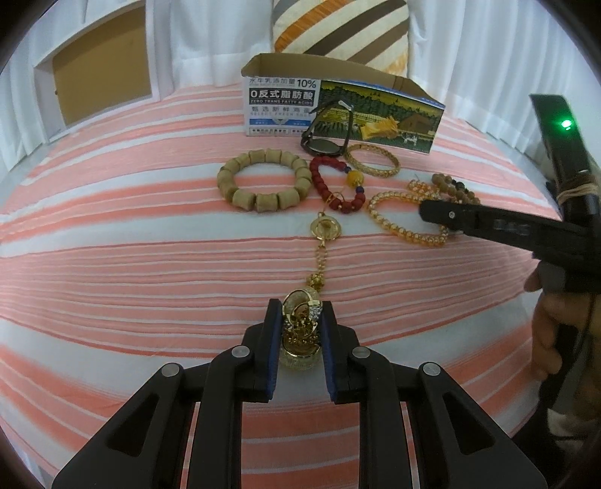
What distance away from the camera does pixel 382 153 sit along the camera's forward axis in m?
0.256

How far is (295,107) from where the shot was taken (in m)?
0.232

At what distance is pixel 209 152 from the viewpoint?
0.224m

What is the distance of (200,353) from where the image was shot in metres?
0.102

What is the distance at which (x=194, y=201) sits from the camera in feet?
0.567

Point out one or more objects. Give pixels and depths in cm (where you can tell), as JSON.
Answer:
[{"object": "dark watch", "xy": [331, 132], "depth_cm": 26.1}, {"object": "open cardboard box", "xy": [376, 109], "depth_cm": 23.4}, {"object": "gold ring medallion", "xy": [325, 228]}, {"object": "gold chain", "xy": [319, 260]}, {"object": "striped cloth", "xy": [113, 263], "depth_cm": 12.7}, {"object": "gold pendant ornament", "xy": [301, 335], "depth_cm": 10.3}]

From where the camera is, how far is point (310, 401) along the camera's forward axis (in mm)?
93

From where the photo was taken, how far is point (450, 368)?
10.4 centimetres

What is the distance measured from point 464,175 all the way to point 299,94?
0.259 meters

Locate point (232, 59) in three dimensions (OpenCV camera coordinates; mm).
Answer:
(-158, -452, 401)

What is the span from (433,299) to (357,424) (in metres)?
0.093

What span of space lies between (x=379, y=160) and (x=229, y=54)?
0.465 metres

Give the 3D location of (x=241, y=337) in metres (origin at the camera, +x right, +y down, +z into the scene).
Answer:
(-0.030, 0.046, 0.111)

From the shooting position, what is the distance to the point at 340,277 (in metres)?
0.141

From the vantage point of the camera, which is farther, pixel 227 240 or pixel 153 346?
pixel 227 240

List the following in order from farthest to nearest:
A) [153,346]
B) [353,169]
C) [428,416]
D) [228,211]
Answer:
[353,169] > [228,211] > [153,346] > [428,416]

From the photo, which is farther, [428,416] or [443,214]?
[443,214]

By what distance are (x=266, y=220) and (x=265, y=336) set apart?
9.9 cm
